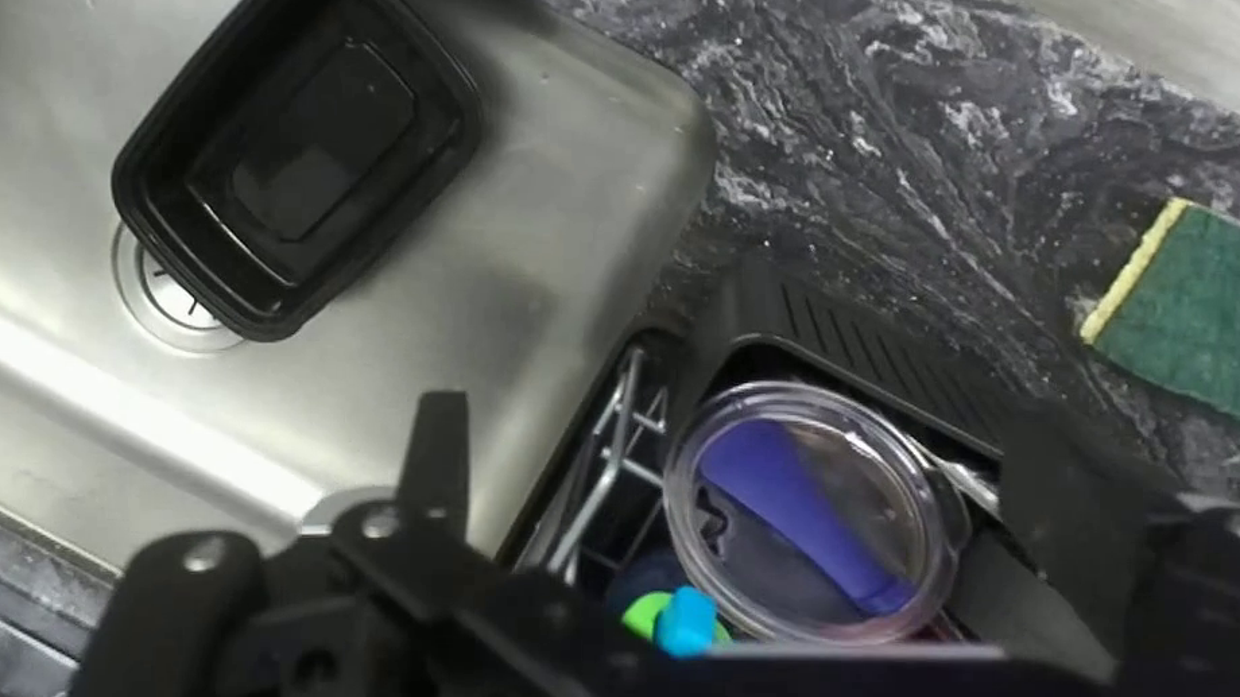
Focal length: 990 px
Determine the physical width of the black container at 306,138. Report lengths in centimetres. around 15.7 centimetres
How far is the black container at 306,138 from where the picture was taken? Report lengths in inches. around 24.8 inches
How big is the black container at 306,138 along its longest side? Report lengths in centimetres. around 22.2 centimetres
